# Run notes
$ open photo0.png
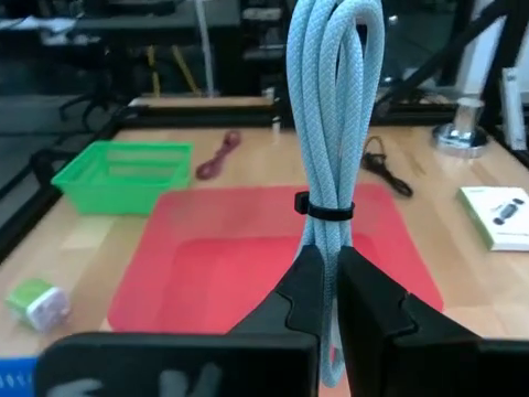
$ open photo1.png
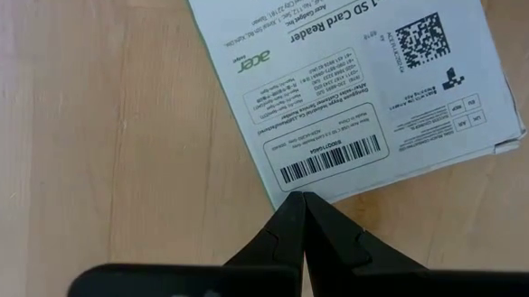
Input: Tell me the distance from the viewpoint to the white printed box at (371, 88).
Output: 94 millimetres.
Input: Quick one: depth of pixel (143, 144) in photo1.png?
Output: 127 millimetres.
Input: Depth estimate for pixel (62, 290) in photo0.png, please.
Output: Close to 345 millimetres.
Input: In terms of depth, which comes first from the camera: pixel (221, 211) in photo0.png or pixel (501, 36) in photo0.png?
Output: Pixel (221, 211) in photo0.png, it seems.
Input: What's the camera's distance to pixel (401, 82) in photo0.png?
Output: It's 666 millimetres away.
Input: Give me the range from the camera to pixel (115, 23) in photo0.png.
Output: I'd say 947 millimetres.
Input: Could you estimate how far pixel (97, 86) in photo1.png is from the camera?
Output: Estimated at 129 millimetres.
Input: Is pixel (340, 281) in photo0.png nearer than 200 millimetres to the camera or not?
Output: yes
